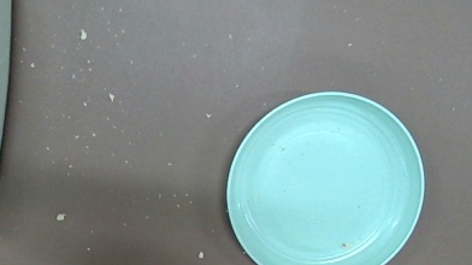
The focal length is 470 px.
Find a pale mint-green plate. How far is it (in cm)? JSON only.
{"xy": [325, 189], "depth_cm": 48.3}
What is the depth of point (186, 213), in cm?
48.6
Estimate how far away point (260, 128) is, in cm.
46.2
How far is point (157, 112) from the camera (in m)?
0.47
